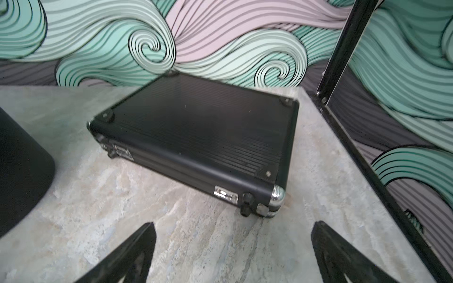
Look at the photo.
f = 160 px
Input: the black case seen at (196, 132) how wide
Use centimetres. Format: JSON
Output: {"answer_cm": 29.3}
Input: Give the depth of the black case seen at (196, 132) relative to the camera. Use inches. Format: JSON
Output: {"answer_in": 9.3}
